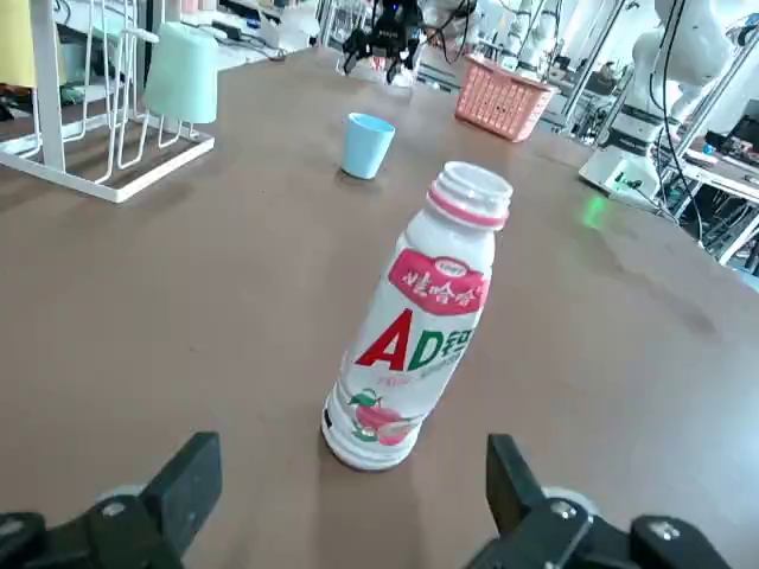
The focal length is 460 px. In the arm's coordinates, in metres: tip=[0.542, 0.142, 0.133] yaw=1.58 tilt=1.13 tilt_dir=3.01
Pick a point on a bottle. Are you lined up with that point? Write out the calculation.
Bottle: at (401, 360)
Spot straight below the gripper: below the picture
Error right in the picture ≈ 0.029 m
Error up in the picture ≈ 0.087 m
Picture right, in the arm's axes = (cos(yaw), sin(yaw)) = (cos(1.58), sin(1.58)) = (-0.009, 1.000)
Picture up, in the arm's axes = (-sin(yaw), cos(yaw)) = (-1.000, -0.009)
Move = error right · picture right + error up · picture up = 0.029 · (-0.009, 1.000) + 0.087 · (-1.000, -0.009) = (-0.087, 0.028) m
New position = tip + move = (0.542, 0.142) + (-0.087, 0.028) = (0.455, 0.170) m
Distance to move = √((-0.087)² + 0.028²) = 0.091 m
Lined up (within 0.02 m)? 0.091 ≥ 0.02, so no
